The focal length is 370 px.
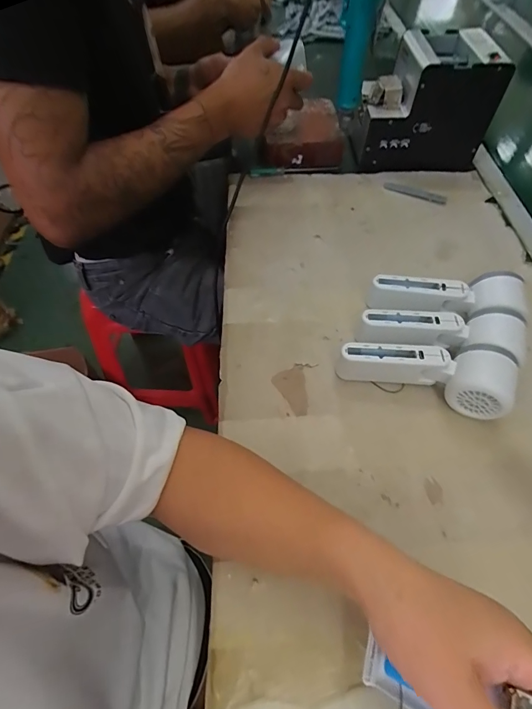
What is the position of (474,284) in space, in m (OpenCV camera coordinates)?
(0.235, -0.078, 0.420)

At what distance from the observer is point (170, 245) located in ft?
2.20

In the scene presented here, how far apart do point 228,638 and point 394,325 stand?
307 millimetres

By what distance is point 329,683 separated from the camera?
25.7cm

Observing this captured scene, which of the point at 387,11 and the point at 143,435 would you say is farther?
the point at 387,11

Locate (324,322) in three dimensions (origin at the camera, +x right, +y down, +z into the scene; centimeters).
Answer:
(6.8, -3.7, 43.0)

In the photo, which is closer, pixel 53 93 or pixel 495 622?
pixel 495 622

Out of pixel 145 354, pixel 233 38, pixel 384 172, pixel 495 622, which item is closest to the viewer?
pixel 495 622

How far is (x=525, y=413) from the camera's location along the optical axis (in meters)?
0.37

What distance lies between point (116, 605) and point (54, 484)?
6.82 inches

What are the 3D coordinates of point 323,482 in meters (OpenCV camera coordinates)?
(0.051, 0.113, 0.331)

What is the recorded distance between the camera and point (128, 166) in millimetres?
426

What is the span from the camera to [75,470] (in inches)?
8.25

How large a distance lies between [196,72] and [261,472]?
0.59 meters

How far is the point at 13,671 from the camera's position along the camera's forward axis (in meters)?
0.20

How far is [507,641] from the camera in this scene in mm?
182

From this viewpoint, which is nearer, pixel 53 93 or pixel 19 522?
pixel 19 522

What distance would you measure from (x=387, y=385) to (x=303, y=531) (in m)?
0.20

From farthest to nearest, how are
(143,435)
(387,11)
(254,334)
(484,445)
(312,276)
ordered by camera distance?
(387,11)
(312,276)
(254,334)
(484,445)
(143,435)

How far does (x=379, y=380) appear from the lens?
389 millimetres

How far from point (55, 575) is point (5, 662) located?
0.06 m

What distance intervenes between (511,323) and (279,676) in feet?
1.20

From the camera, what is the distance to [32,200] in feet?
1.31
